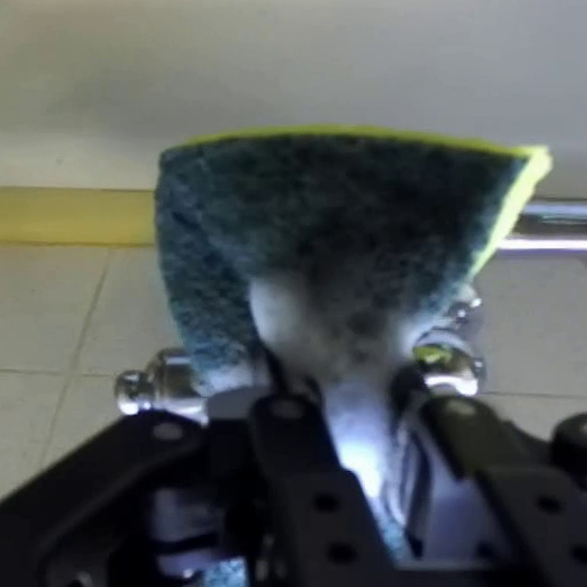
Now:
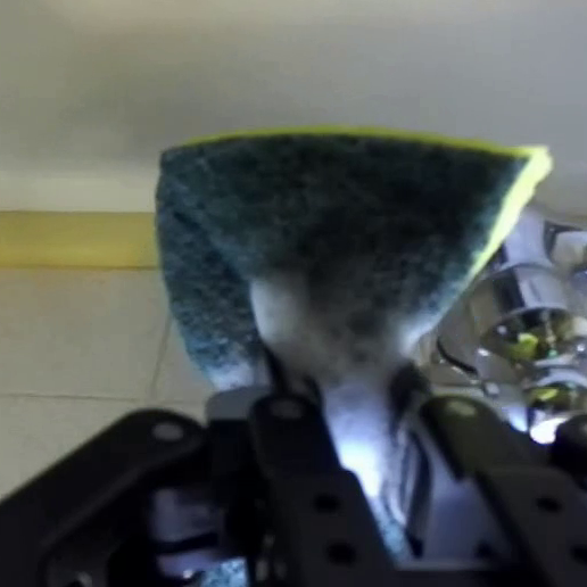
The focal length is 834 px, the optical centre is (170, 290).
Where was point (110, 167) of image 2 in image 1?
[51, 144]
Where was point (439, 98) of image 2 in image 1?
[375, 78]
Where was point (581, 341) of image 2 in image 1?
[463, 307]
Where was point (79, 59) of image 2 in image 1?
[18, 35]
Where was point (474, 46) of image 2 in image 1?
[412, 27]
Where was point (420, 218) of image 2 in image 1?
moved
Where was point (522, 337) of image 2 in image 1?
hidden
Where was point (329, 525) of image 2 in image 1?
on the gripper
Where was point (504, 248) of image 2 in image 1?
hidden
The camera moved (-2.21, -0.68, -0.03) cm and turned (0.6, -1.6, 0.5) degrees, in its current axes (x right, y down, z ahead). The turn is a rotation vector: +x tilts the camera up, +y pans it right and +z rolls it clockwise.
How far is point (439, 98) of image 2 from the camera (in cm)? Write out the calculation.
Match in image 1: (375, 78)
Lens distortion: small
Corrected for the turn = (375, 78) rotated by (-0.6, 1.6, -0.5) degrees = (397, 84)
Disparity in x = 397 - 439 = -42 px
Pixels from centre = 397 - 170 = 227 px
Depth = (focal length × move right - pixels from centre × move ahead) / disparity = (834 × (-2.21) - 227 × (-0.03)) / (-42) = (-1843.14 - (-6.81)) / (-42) = -1836.33 / (-42) = 43.7 cm
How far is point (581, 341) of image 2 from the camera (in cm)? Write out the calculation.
Match in image 1: (463, 307)
Lens distortion: small
Corrected for the turn = (463, 307) rotated by (-0.6, 1.6, -0.5) degrees = (490, 313)
Disparity in x = 490 - 581 = -91 px
Pixels from centre = 490 - 170 = 320 px
Depth = (focal length × move right - pixels from centre × move ahead) / disparity = (834 × (-2.21) - 320 × (-0.03)) / (-91) = (-1843.14 - (-9.6)) / (-91) = -1833.54 / (-91) = 20.1 cm
